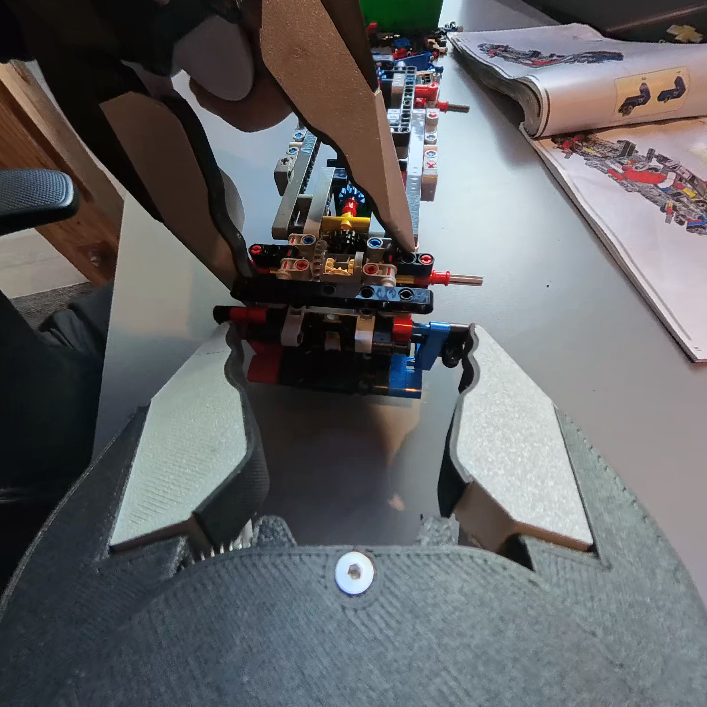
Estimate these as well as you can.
### Estimate the distance between the camera and the spot at pixel (113, 74). Roughly is fine.
The camera is 11 centimeters from the spot at pixel (113, 74).

### Is the spot at pixel (668, 135) nearer to the camera than the spot at pixel (2, 163), or the other way round?
The spot at pixel (668, 135) is nearer.

### What's the distance to the spot at pixel (224, 520) from the camera position? Roughly is fine.
Close to 7 centimeters.

